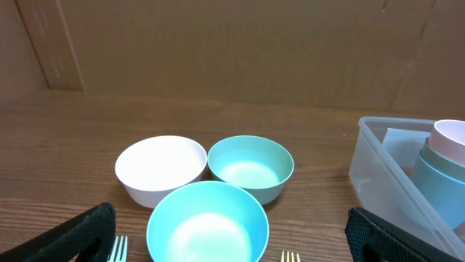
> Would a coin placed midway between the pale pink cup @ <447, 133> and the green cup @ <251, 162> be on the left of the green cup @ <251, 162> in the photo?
no
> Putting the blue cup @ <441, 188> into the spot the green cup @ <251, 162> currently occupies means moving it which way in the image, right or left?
left
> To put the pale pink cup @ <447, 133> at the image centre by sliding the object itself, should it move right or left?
left
